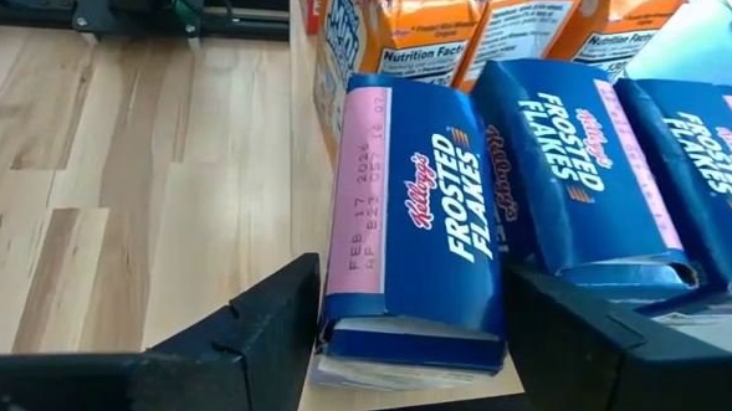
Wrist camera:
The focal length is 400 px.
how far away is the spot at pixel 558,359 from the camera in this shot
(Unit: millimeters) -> About 74 millimetres
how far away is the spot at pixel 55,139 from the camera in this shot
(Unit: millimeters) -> About 381 millimetres
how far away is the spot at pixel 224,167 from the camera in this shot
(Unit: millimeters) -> About 395 millimetres
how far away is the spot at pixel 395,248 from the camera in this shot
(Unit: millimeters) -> About 83 millimetres
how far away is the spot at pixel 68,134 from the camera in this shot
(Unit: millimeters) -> About 385 millimetres
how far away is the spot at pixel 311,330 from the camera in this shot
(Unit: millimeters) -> About 95 millimetres
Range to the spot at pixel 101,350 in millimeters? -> About 308 millimetres
